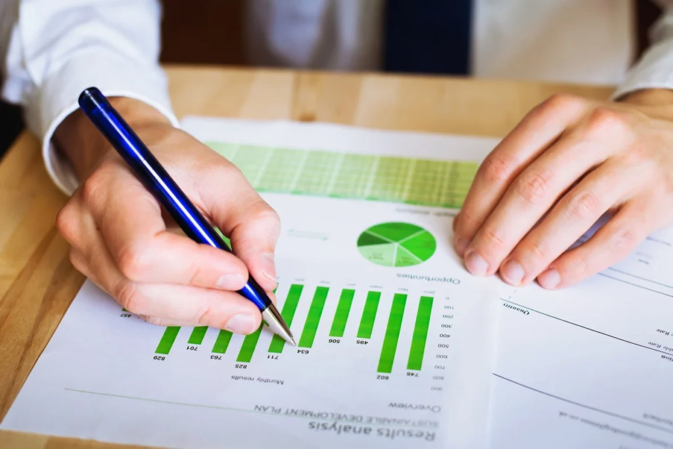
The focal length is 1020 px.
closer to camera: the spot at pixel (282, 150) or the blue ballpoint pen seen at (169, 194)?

blue ballpoint pen seen at (169, 194)

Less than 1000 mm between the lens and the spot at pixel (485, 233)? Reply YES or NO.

YES

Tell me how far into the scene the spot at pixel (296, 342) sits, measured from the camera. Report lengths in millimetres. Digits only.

418

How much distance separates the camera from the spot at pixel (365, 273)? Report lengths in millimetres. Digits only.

451

